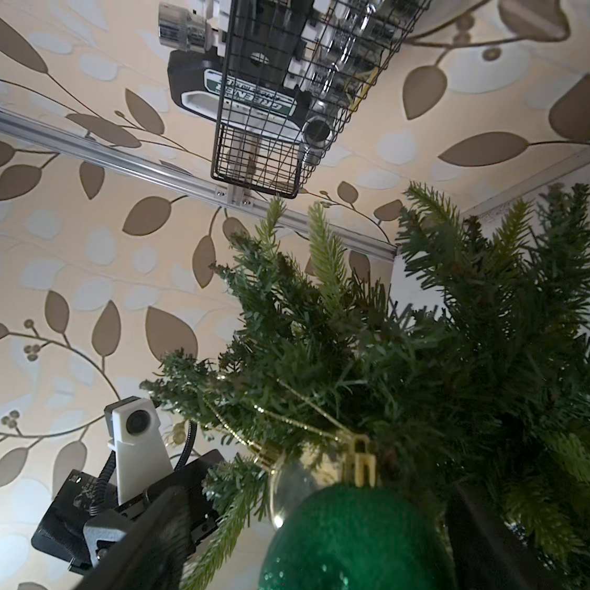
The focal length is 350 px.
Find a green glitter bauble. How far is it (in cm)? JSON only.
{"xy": [356, 564], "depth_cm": 7.5}
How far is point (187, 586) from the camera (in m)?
0.222
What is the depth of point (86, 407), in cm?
75.0
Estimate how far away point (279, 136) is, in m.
0.332
